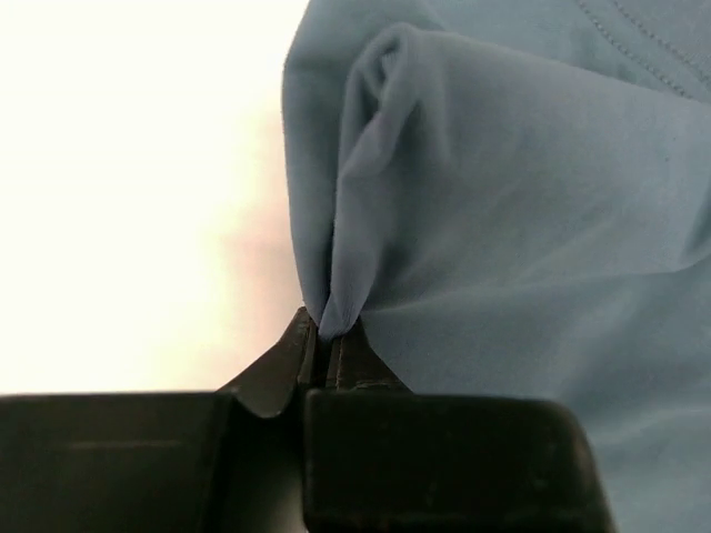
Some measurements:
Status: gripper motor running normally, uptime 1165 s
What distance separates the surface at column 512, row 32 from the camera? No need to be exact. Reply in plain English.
Close to 6 in.
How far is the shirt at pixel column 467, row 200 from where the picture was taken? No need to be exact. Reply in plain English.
I'd estimate 6 in.
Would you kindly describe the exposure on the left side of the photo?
The left side is very bright and overexposed, with almost no detail visible.
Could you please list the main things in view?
Fabric, gripper jaws, pale surface
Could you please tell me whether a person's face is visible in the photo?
No, there is no face visible in the photo.
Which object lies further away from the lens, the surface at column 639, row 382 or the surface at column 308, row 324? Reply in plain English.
The surface at column 639, row 382 lies farther out.
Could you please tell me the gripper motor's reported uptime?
1165 s
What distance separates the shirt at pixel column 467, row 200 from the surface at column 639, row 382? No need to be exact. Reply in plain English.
Roughly 4 in in a straight line.
